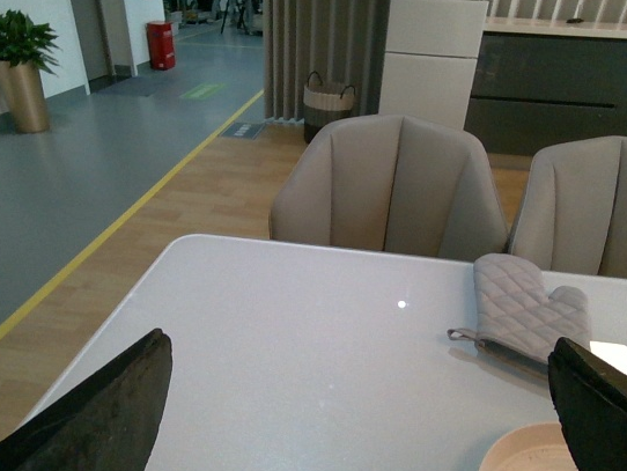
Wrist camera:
For point [442, 469] and point [421, 375], whose distance to the camera is larger?
Point [421, 375]
For point [392, 149] and point [524, 293], whose distance to the camera is larger?
Point [392, 149]
For point [544, 296] and point [439, 156], whose distance to the camera is larger?
Point [439, 156]
what depth is point [502, 287] at
68.0 cm
